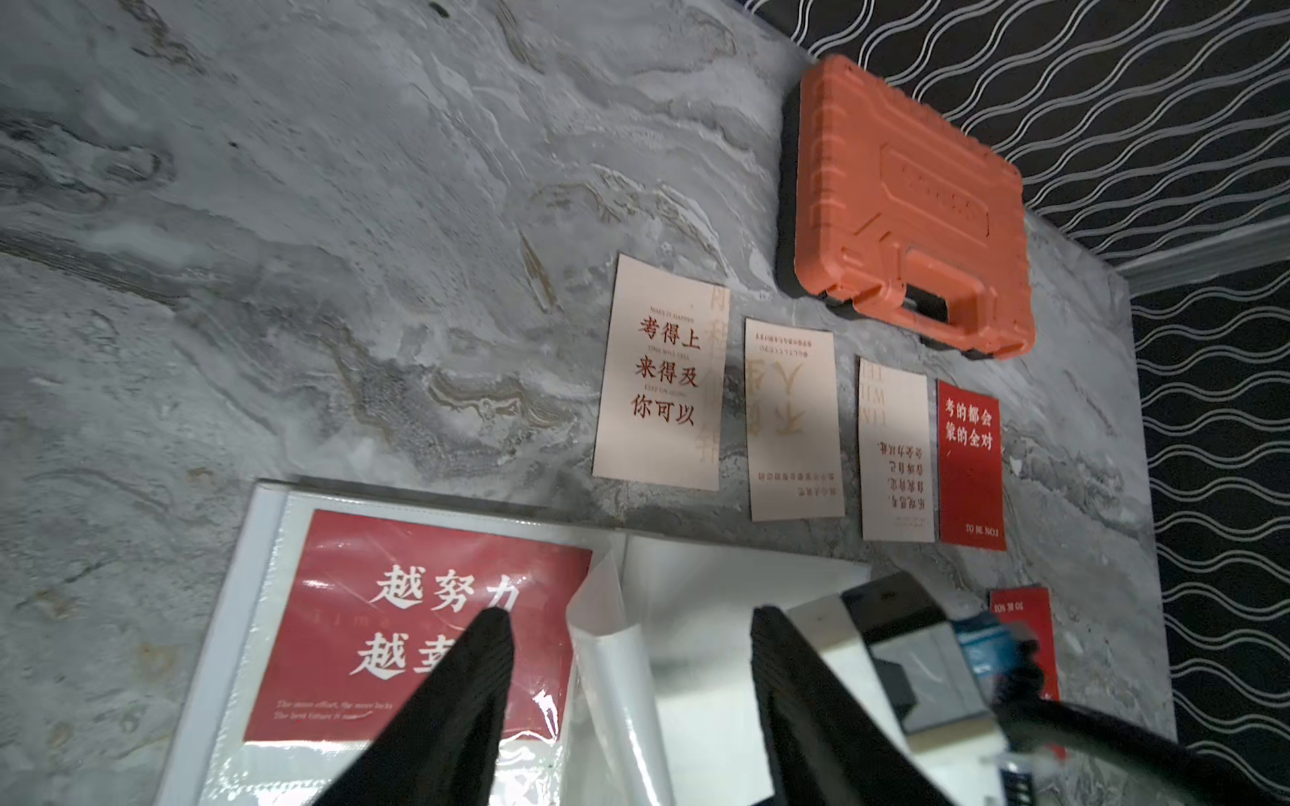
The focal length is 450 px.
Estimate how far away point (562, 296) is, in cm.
29.8
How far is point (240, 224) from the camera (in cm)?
23.2
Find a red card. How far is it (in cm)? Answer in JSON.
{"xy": [969, 440], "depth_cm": 45.0}
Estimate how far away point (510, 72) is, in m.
0.309
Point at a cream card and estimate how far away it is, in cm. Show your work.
Location: (669, 317)
Opposite edges: (654, 483), (679, 277)
Size in pixels = sqrt((679 - 654)^2 + (483 - 277)^2) = 208 px
True size ≈ 14.2 cm
Distance = focal length * true size / size in pixels = 450 * 14.2 / 208 = 30.7 cm
